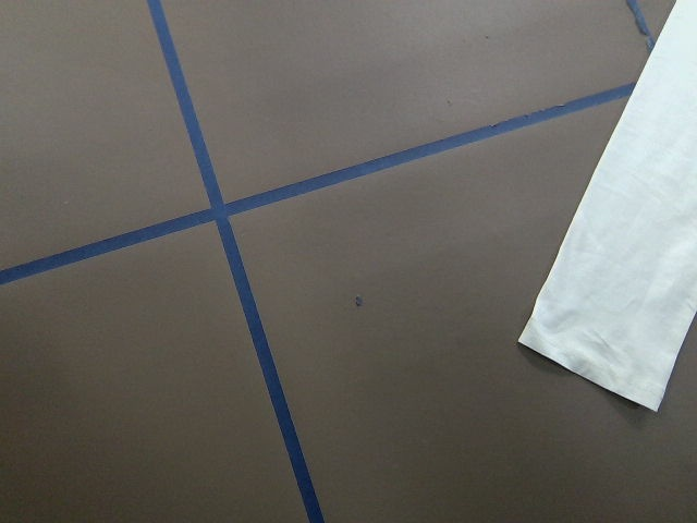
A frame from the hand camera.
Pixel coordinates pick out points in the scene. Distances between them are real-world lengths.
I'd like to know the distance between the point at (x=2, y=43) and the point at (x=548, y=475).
approx. 0.535 m
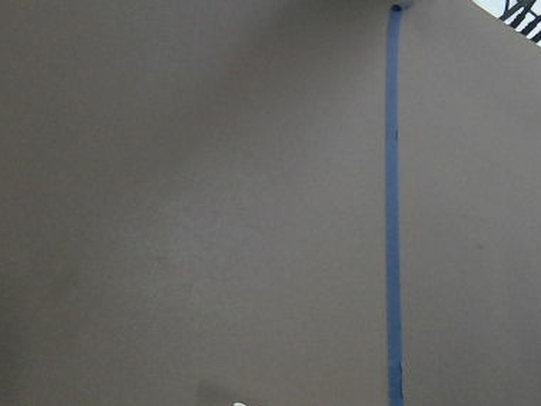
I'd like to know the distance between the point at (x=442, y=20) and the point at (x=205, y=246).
approx. 0.288 m
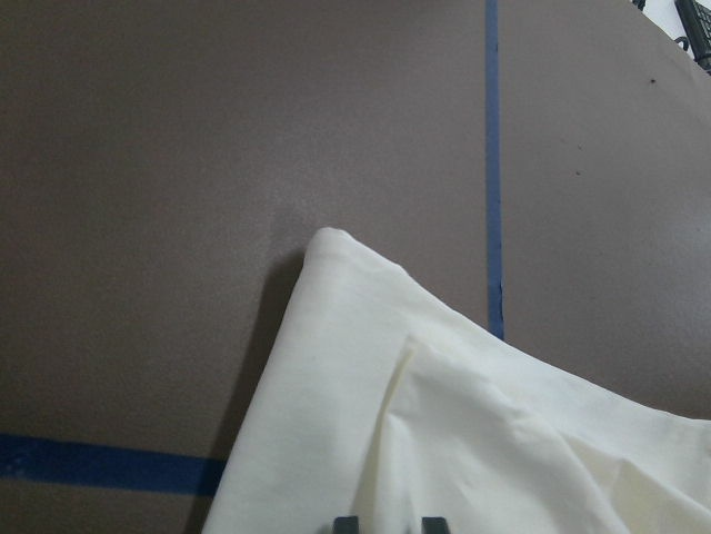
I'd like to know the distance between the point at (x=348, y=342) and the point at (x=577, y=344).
approx. 0.143 m
